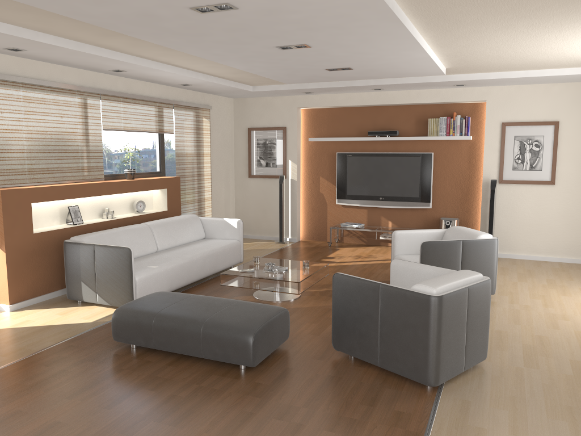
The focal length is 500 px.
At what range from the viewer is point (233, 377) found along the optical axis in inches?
139

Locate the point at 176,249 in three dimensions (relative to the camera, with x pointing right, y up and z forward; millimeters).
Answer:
(-1404, -389, 6210)

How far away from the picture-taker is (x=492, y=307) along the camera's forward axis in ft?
16.7

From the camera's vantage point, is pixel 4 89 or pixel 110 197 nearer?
pixel 4 89

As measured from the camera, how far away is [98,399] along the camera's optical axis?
3219 millimetres

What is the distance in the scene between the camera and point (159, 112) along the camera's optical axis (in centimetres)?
709

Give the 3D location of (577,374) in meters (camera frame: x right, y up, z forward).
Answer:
(2.04, -1.11, 3.57)

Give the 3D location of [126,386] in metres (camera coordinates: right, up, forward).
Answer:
(-1.11, -1.14, 3.39)

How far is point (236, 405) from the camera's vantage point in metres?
3.14

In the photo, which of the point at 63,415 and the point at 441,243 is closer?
the point at 63,415

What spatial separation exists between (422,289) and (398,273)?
3.04 feet

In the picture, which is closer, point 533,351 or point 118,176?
point 533,351

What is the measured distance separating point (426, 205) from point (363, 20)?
15.9 feet

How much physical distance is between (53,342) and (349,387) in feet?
8.22

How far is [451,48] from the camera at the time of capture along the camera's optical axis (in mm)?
5030

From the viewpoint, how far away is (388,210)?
27.5ft

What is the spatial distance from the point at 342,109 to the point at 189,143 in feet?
8.60

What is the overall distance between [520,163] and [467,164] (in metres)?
0.78

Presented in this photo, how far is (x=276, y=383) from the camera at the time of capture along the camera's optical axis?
3.44 meters

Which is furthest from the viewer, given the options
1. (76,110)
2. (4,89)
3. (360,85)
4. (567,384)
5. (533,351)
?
(360,85)

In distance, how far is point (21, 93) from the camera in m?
5.07

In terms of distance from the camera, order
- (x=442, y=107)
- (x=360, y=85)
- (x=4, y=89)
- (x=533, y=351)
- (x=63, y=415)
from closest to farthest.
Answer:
(x=63, y=415) → (x=533, y=351) → (x=4, y=89) → (x=360, y=85) → (x=442, y=107)

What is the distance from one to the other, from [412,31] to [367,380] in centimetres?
273
